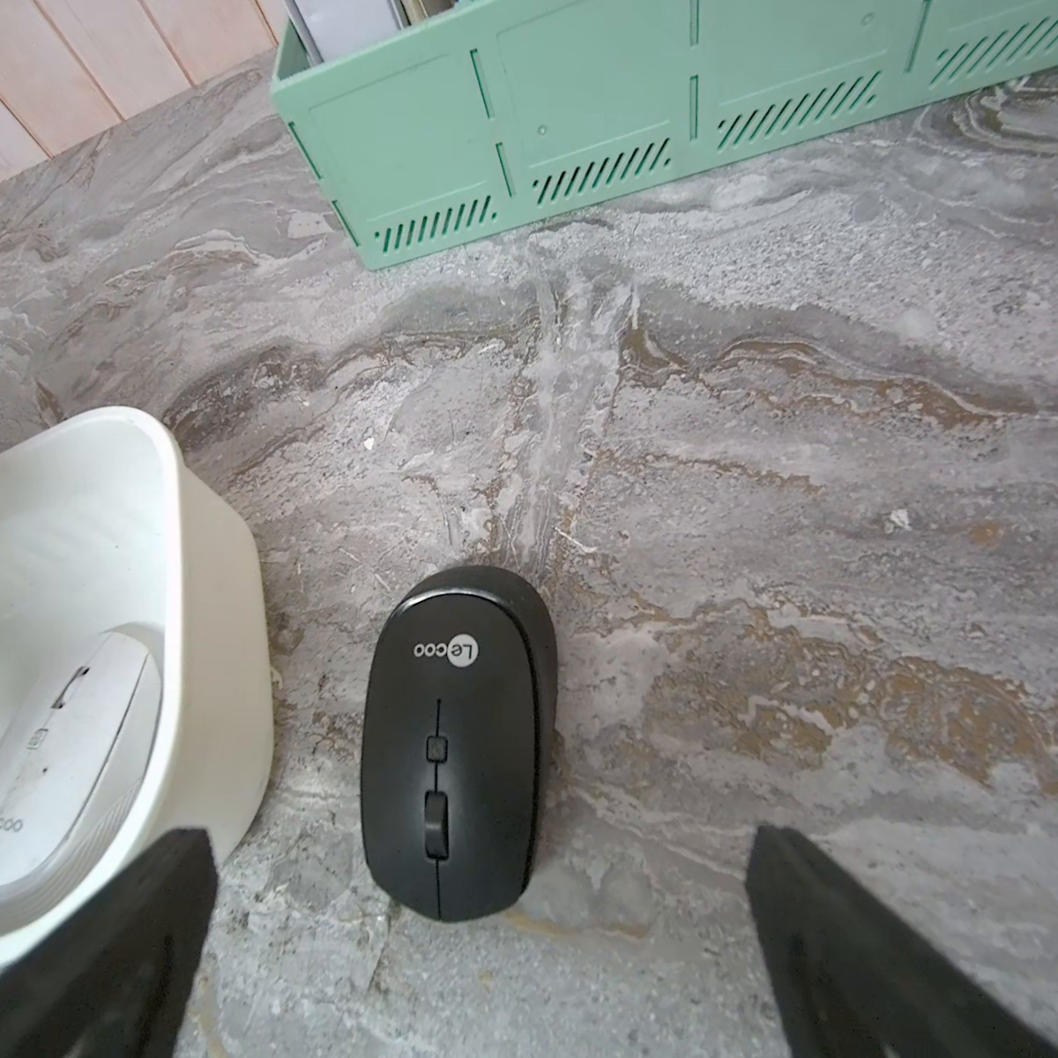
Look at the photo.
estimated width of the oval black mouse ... 2 inches.
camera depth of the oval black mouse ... 7 inches.
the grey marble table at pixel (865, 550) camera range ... 7 inches.
